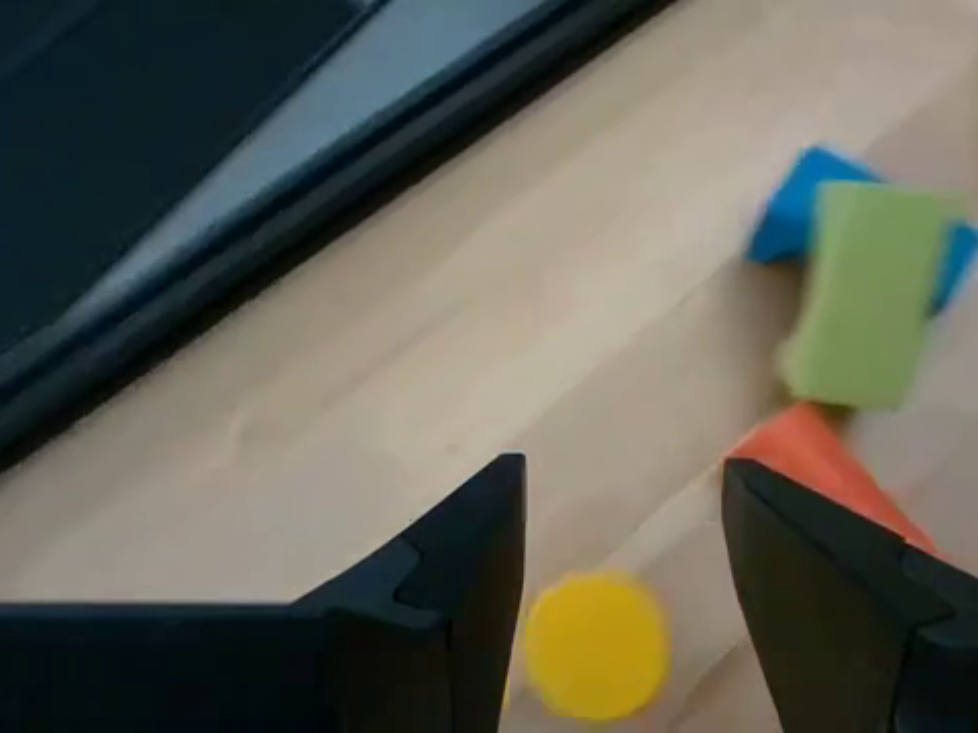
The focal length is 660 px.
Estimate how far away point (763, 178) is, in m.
0.240
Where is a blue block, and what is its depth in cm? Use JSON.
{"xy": [783, 233], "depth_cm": 20.9}
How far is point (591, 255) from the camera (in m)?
0.233
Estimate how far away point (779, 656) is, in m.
0.084
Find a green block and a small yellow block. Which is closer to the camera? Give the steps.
Green block: pixel (848, 363), depth ≈ 18.1 cm
Small yellow block: pixel (593, 628), depth ≈ 13.5 cm
Depths: 13.5 < 18.1
Answer: small yellow block
